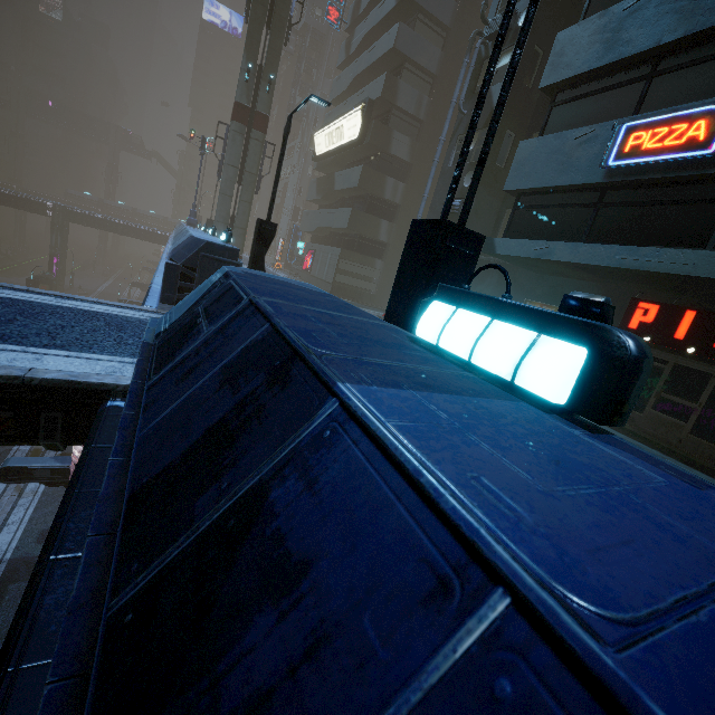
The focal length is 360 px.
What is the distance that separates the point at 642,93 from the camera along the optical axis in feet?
28.3

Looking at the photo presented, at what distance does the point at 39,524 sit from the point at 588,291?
24259 mm

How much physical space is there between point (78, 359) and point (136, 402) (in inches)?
160

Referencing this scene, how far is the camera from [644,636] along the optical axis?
1.58ft

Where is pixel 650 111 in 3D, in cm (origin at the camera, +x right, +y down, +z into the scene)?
(699, -587, 852)

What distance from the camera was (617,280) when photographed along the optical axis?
10.2 metres

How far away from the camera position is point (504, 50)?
14.6 m

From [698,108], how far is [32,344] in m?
13.0

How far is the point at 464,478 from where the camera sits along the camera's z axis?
2.51ft

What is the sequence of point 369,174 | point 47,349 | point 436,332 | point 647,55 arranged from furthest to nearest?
point 369,174 → point 647,55 → point 47,349 → point 436,332

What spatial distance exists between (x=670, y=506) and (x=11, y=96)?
369 ft

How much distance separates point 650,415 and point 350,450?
41.5ft

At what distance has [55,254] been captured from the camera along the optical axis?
148ft

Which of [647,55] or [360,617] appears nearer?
[360,617]

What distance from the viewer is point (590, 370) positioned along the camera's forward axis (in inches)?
56.9

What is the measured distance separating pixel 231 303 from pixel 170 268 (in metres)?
8.65

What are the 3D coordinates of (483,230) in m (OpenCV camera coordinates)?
(5.47, -5.52, 15.57)

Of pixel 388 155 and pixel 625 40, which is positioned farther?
pixel 388 155

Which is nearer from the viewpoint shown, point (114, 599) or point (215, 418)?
point (114, 599)

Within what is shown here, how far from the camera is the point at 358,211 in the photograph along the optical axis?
1053 inches

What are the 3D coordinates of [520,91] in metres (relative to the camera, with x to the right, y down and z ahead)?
(6.41, -10.51, 14.10)

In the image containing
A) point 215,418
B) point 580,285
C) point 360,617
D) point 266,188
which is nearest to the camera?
point 360,617

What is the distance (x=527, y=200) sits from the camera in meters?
11.2
